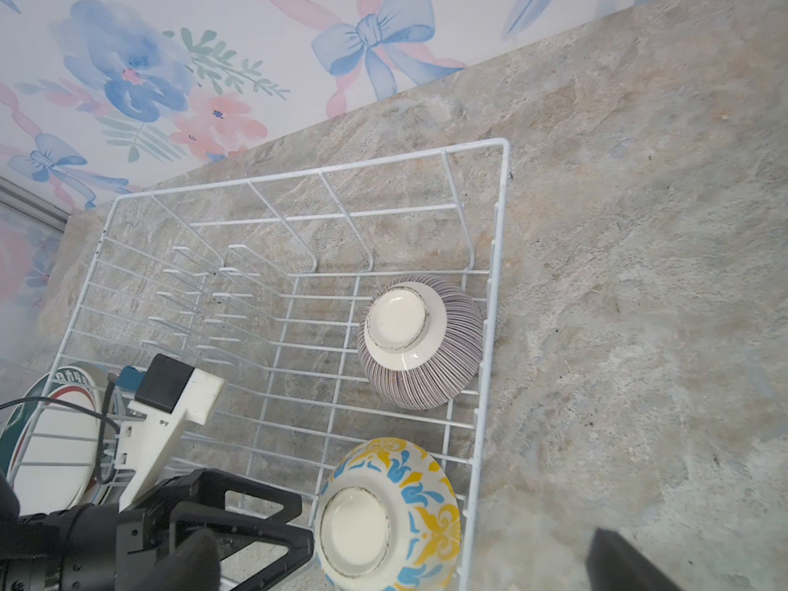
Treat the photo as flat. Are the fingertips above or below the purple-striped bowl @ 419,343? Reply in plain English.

In the photo, the fingertips are below the purple-striped bowl @ 419,343.

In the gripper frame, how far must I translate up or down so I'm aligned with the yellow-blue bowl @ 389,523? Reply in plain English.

In the gripper's frame, the vertical correction needed to align with the yellow-blue bowl @ 389,523 is 0.135 m down.

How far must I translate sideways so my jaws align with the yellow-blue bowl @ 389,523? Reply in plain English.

The TCP must translate sideways to align with the yellow-blue bowl @ 389,523, by 0.007 m to the left.

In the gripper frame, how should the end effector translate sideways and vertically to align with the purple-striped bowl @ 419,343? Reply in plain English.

To line the gripper up with the purple-striped bowl @ 419,343 in its own frame, it should move 0.014 m to the right and 0.053 m down.

